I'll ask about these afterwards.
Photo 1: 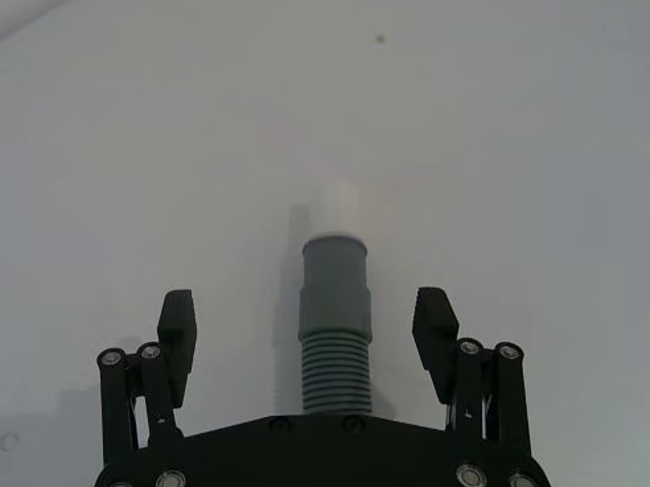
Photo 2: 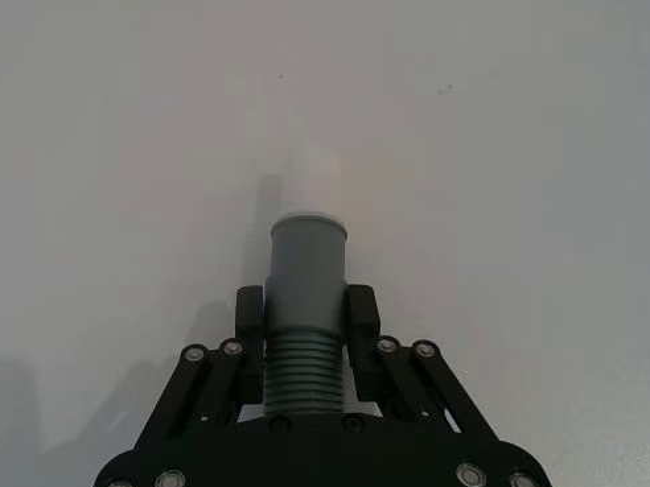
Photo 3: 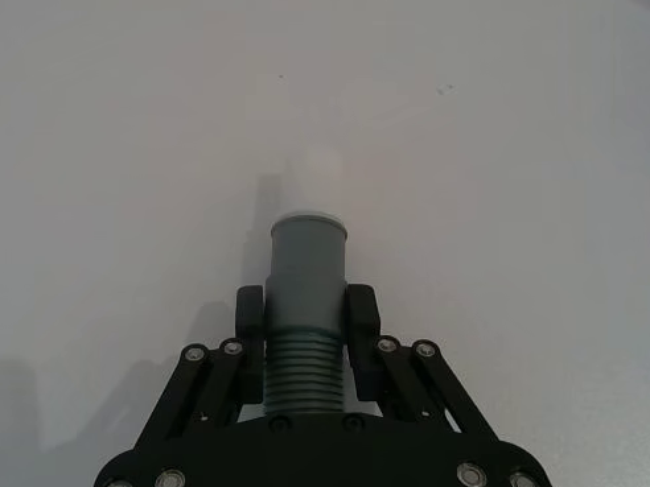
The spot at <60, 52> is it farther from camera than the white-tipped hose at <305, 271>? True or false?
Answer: True
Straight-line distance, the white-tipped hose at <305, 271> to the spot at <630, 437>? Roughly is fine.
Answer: Roughly 118 mm
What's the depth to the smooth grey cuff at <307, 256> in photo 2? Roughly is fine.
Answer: Roughly 168 mm
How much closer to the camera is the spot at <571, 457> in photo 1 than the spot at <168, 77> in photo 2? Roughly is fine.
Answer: 54 mm
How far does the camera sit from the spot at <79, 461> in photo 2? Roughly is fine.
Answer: Roughly 166 mm
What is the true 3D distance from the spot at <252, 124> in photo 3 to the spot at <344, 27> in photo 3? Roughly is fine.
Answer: Roughly 75 mm
